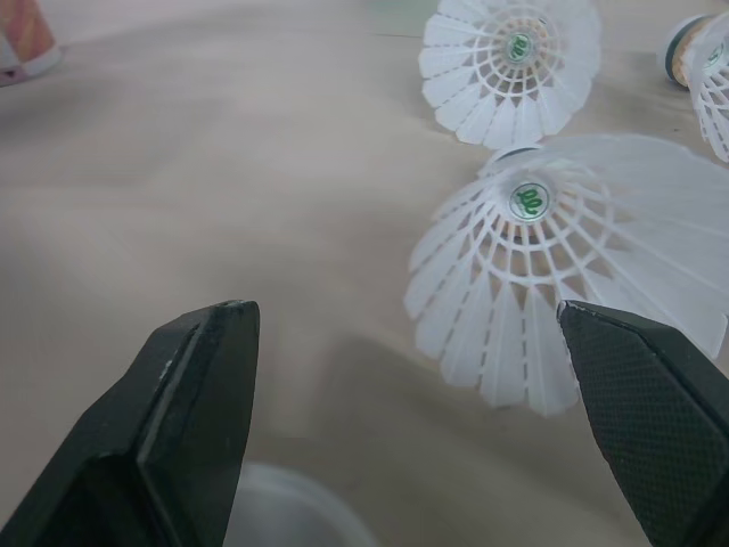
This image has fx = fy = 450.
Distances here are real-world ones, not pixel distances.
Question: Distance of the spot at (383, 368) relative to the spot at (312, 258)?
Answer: 1.7 inches

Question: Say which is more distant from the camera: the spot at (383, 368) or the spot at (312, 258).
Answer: the spot at (312, 258)

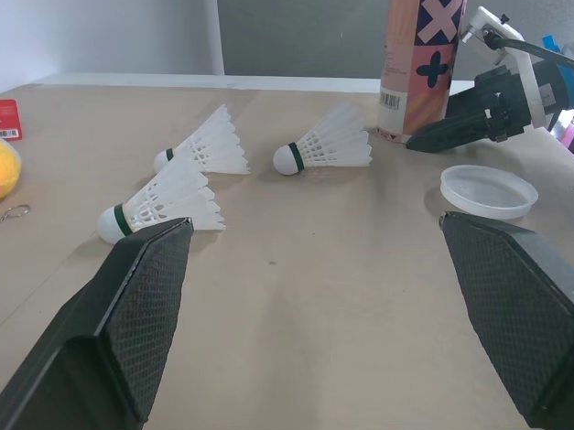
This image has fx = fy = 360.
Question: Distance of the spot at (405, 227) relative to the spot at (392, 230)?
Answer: 0.4 inches

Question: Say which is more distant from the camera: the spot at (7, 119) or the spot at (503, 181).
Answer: the spot at (7, 119)

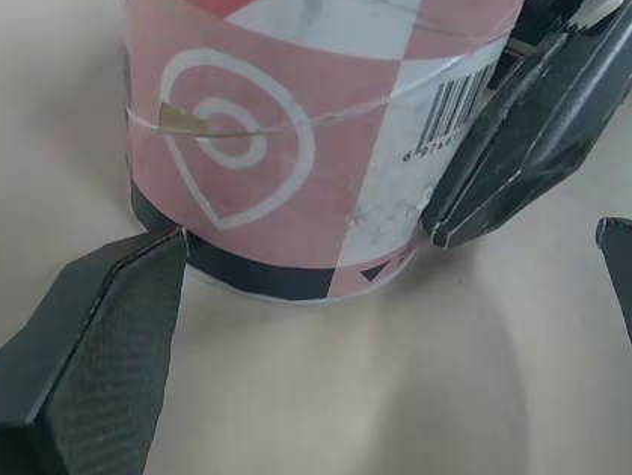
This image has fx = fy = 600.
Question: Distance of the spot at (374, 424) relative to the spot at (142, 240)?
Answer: 2.0 inches

